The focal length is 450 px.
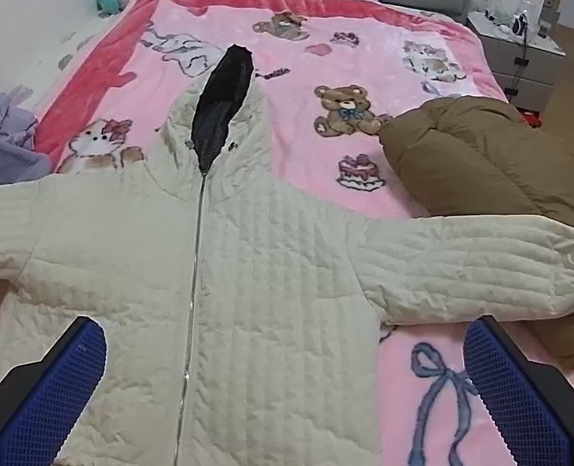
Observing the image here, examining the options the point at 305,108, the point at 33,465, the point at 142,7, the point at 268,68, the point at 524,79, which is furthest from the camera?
the point at 524,79

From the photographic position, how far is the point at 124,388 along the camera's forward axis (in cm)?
50.6

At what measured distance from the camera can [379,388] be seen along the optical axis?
1.856ft

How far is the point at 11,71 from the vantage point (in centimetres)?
107.6

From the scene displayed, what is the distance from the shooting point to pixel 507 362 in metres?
0.092

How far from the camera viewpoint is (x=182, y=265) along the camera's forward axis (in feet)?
2.114

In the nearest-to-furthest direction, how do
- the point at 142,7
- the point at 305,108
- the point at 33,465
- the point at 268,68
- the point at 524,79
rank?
the point at 33,465
the point at 305,108
the point at 268,68
the point at 142,7
the point at 524,79

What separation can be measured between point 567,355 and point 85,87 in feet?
3.874

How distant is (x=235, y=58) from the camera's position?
0.825 metres

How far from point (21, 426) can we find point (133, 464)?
0.472 metres

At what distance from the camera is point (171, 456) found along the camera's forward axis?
475 millimetres

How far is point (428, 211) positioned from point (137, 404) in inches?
22.57

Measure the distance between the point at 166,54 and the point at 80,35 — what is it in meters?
0.468

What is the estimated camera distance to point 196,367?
21.54 inches

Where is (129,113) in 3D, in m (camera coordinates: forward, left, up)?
(0.948, 0.359, 0.269)

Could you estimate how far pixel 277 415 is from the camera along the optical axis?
502 mm

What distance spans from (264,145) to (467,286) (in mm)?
460

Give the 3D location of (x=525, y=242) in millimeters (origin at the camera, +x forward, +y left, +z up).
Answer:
(582, -346, -18)

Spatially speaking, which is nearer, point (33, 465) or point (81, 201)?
point (33, 465)

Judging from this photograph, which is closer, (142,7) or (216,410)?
(216,410)

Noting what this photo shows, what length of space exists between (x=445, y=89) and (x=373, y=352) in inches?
34.04

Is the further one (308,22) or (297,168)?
(308,22)

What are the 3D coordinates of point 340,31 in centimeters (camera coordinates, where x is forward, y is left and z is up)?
(130.6, -17.1, 63.6)
